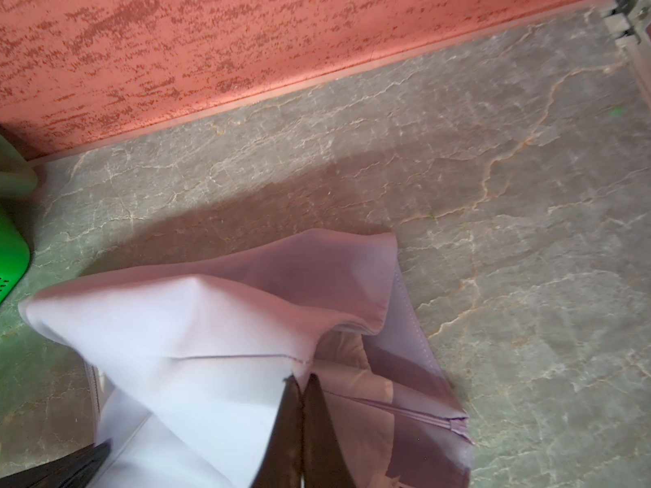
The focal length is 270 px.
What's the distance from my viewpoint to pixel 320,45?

Roughly 331 millimetres.

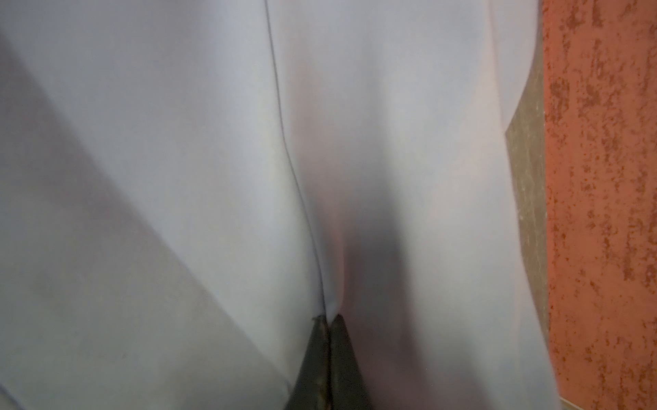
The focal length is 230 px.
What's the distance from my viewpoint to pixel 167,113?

Roughly 78 millimetres.

